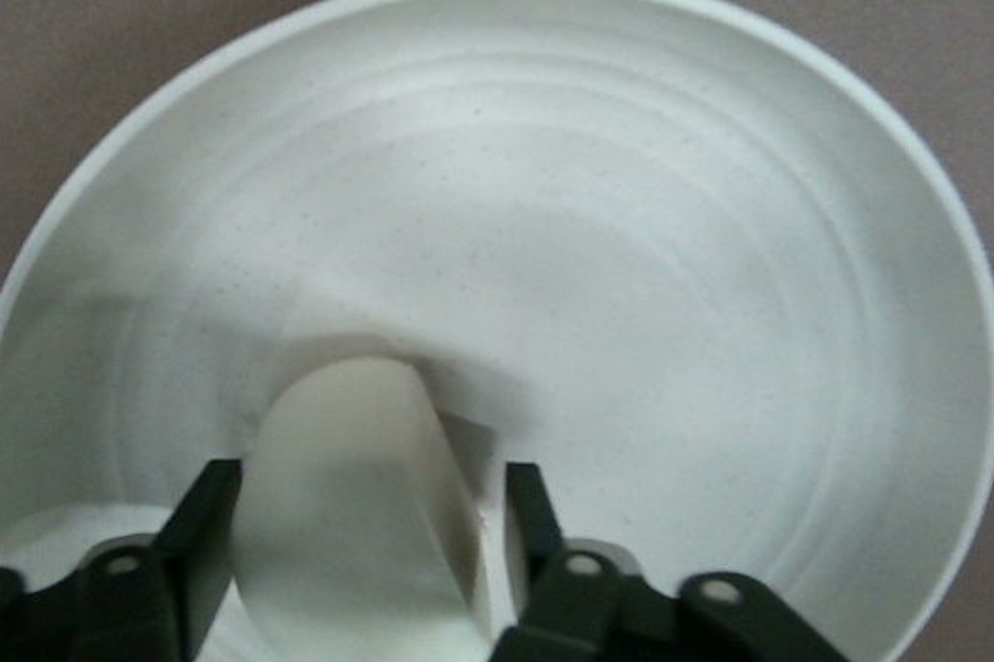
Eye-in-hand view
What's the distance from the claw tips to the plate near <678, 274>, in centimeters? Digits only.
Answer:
8.7
